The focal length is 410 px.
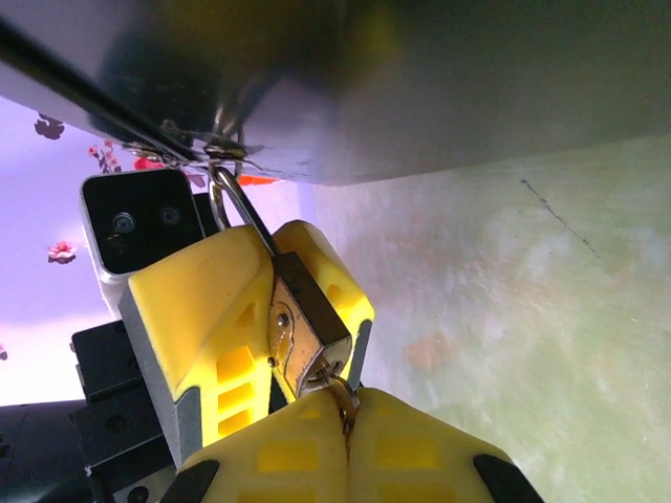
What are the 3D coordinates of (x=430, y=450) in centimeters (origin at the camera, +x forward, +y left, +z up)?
(6.8, -1.5, -3.3)

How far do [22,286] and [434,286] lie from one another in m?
0.717

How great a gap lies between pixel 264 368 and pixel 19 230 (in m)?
0.740

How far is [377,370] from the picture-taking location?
0.362 meters

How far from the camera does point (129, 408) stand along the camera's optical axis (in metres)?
0.133

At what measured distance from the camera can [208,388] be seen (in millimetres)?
94

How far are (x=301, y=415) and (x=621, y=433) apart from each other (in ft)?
0.288

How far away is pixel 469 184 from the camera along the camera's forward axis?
0.549 feet

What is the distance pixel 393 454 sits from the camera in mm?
67

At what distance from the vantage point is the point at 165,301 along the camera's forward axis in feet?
0.312

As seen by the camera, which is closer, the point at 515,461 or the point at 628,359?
the point at 628,359

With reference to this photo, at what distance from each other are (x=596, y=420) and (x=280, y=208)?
64.2cm

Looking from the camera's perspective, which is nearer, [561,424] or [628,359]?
[628,359]

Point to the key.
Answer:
(343,402)

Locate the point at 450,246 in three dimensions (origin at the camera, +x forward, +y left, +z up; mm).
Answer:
(192, -53, 3)

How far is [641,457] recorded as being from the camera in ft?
0.332

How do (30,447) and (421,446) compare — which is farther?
(30,447)

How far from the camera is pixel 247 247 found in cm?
9.2
